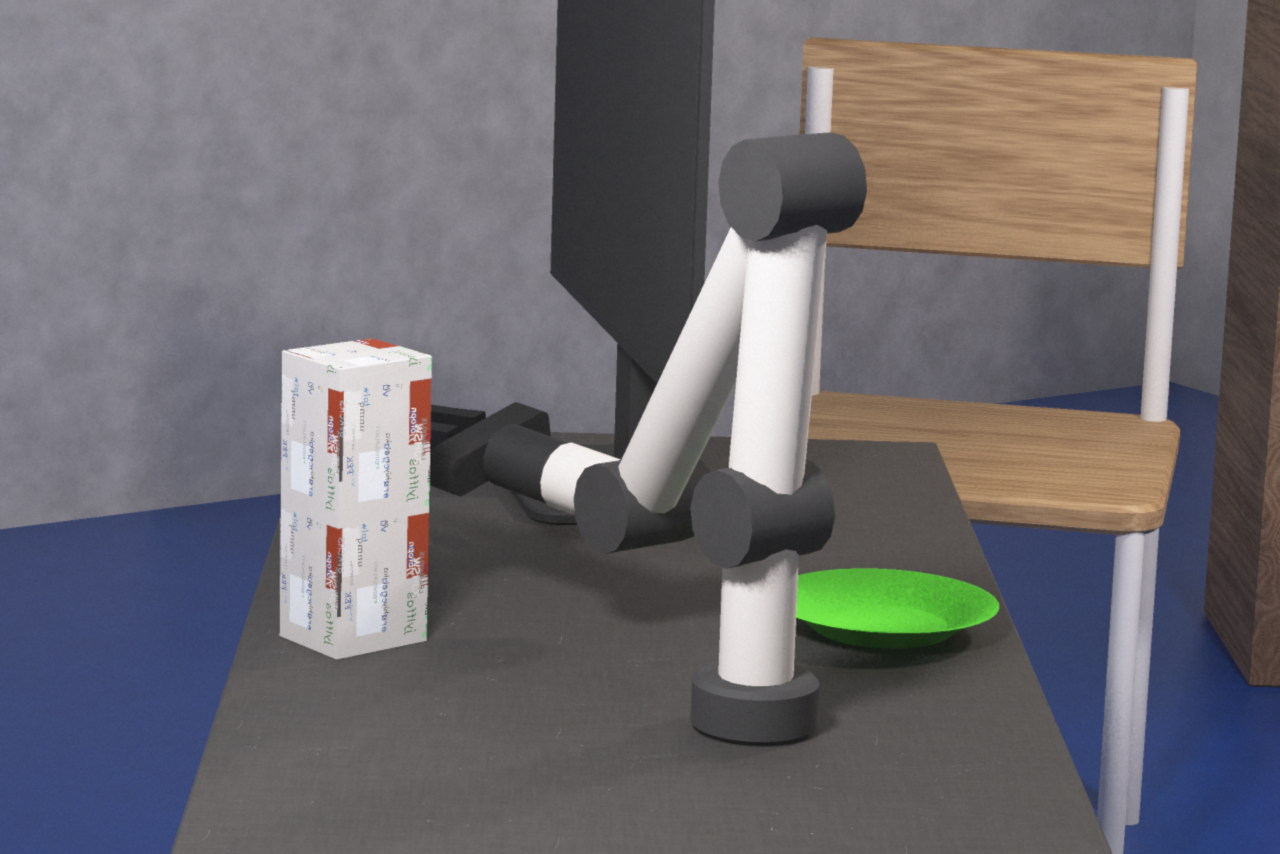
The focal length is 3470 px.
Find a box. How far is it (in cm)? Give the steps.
Position in the image: (354, 497)
Edges: (353, 656), (357, 340)
Span in pixels = sqrt((357 - 353)^2 + (656 - 340)^2) = 316 px
Physical span: about 21.1 cm
Depth = focal length * physical span / span in pixels = 3470 * 21.1 / 316 = 231.7 cm
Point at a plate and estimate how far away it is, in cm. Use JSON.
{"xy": [889, 606], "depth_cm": 246.5}
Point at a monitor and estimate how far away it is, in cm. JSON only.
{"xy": [631, 185], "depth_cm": 267.5}
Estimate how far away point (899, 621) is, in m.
2.430
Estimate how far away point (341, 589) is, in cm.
230.2
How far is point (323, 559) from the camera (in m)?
2.308
